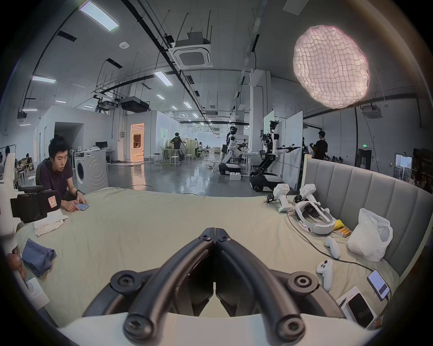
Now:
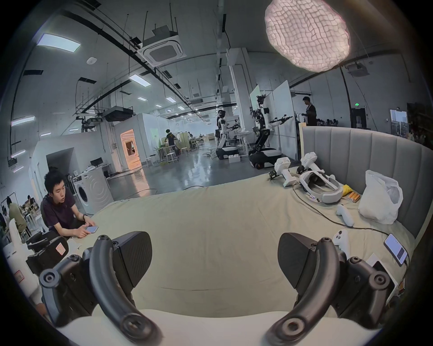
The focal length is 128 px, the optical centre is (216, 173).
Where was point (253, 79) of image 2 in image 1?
[270, 103]
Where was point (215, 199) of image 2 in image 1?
[211, 209]
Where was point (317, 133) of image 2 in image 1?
[320, 167]
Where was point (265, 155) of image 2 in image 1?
[265, 179]
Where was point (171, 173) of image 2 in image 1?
[170, 176]
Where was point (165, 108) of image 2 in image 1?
[180, 111]
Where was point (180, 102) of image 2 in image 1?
[195, 109]
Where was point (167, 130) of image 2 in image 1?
[176, 133]
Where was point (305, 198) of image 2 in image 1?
[297, 225]
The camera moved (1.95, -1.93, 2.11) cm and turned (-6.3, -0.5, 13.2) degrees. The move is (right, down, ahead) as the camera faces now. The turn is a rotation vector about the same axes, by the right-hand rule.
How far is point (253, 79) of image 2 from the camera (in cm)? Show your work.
In image 1: (270, 103)
Lens distortion: too large to triangulate
Estimated depth: about 478.8 cm
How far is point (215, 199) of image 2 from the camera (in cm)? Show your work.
In image 1: (211, 209)
Lens distortion: small
Corrected for the turn = (211, 209) rotated by (6.3, 0.5, -13.2) degrees = (219, 194)
Disparity in y = 194 - 199 = -5 px, too small to triangulate
Estimated depth: about 79.2 cm
